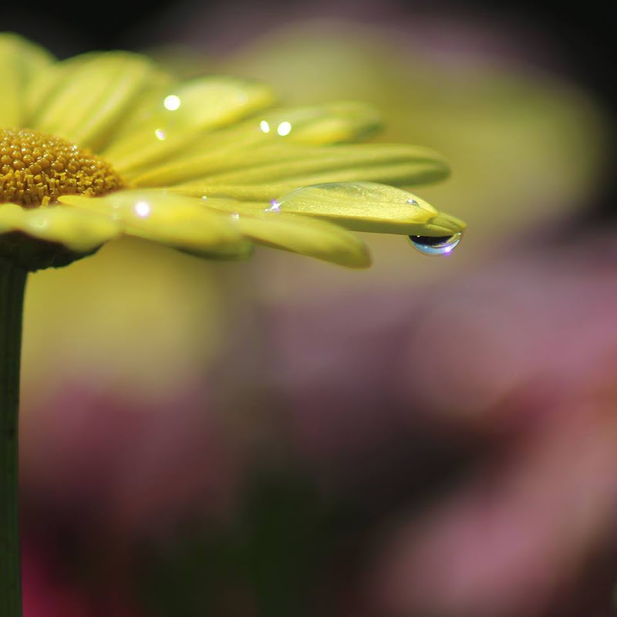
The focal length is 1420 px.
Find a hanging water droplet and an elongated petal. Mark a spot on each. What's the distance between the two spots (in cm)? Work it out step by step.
Hanging water droplet: at (436, 244), depth ~ 8.5 cm
Elongated petal: at (300, 166), depth ~ 8.6 cm
Difference in the image plane ~ 0.9 cm
Depth difference = 8.6 - 8.5 = 0.1 cm
Straight-line distance = sqrt(difference in the image plane**2 + depth difference**2) = sqrt(0.9**2 + 0.1**2) = 0.9 cm
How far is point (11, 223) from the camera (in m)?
0.070
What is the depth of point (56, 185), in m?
0.081
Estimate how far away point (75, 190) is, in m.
0.082
